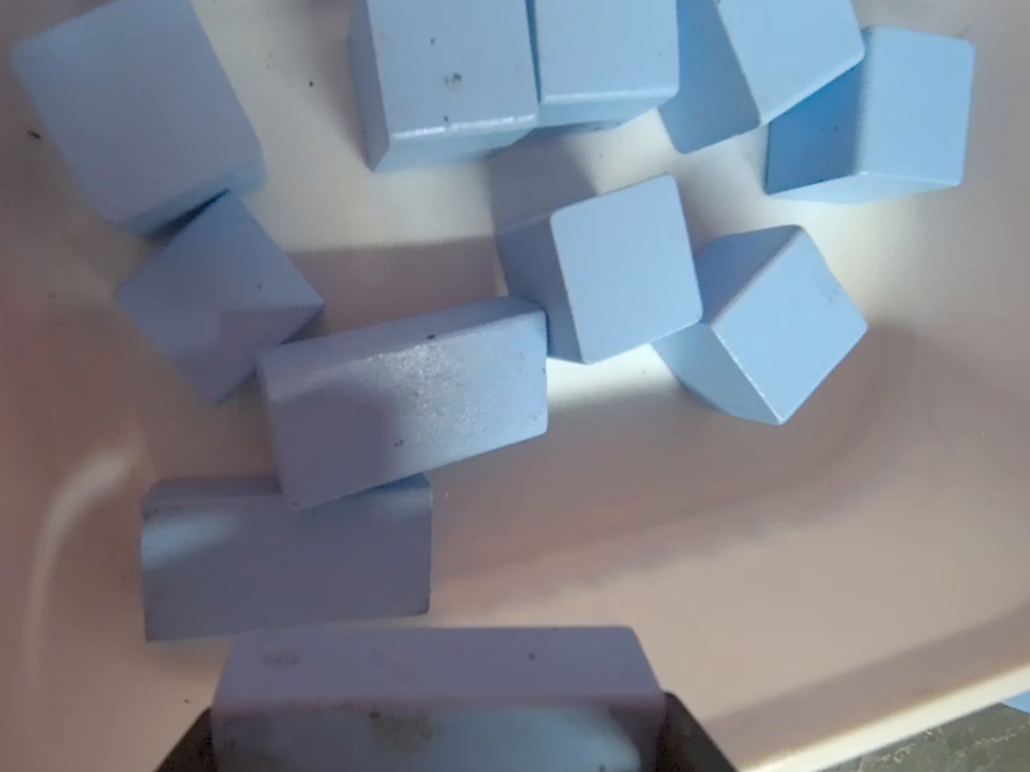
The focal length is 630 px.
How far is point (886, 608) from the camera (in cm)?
13.4
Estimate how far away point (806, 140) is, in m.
0.15
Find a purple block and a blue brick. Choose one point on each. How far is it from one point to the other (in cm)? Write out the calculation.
Purple block: at (253, 561), depth ≈ 13.1 cm
Blue brick: at (123, 76), depth ≈ 10.4 cm
Gap in the image plane ≈ 8.4 cm
Depth gap = 13.1 − 10.4 = 2.7 cm
Total distance = √(gap in the image plane² + depth gap²) = √(8.4² + 2.7²) = 8.8 cm
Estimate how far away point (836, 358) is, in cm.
14.0
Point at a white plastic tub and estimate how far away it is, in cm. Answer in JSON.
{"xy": [862, 569], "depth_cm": 14.7}
